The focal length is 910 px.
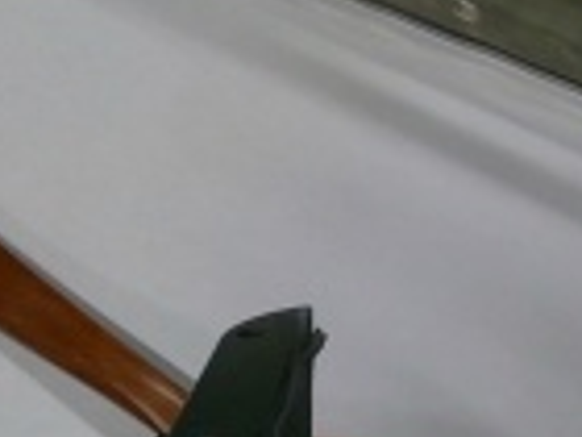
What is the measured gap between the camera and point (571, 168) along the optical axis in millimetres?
174

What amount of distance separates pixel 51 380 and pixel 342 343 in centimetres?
5.4

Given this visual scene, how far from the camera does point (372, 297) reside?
165 millimetres

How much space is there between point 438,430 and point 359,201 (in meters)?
0.052

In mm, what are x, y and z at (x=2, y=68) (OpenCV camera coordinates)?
(-67, -35, 226)

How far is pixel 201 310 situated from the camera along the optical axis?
0.562ft

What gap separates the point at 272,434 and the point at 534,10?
131 millimetres

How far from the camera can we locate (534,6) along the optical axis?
0.592 ft

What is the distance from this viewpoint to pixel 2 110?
21.7cm

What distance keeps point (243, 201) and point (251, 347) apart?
0.096 meters

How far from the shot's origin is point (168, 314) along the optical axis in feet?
0.566

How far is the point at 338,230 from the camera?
17.6 centimetres

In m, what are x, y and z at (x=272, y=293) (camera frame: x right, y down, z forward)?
(-0.003, 0.014, 0.170)

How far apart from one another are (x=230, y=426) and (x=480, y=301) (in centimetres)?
9.3

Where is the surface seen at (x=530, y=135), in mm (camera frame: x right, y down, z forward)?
(49, -17, 181)

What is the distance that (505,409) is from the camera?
14.6cm

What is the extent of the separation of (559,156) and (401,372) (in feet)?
0.185

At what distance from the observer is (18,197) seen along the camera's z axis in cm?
19.9
